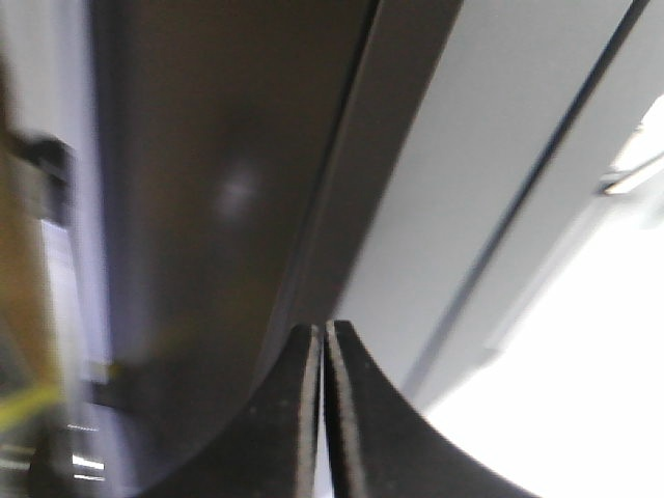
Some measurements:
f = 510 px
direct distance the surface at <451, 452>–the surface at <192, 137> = 0.706 m
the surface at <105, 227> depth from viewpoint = 0.966 m
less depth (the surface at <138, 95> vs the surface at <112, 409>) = the surface at <138, 95>
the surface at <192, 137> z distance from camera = 0.727 m
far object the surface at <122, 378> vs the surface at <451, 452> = the surface at <122, 378>
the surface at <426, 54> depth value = 0.397 m
